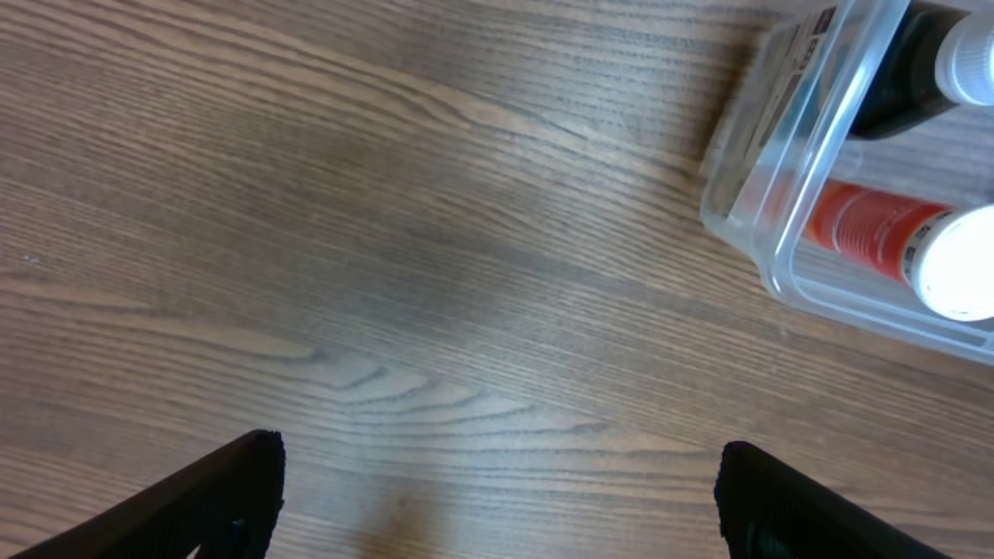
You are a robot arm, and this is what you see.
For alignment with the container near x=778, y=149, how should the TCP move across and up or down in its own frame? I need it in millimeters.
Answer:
111 right, then 32 up
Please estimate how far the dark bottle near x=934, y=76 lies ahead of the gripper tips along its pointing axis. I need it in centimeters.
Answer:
10.8
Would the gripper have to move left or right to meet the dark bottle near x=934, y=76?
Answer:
right
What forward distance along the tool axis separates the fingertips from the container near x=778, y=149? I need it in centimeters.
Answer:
13.0
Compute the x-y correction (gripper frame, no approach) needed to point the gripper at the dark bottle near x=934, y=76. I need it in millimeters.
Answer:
144 right, then 60 up
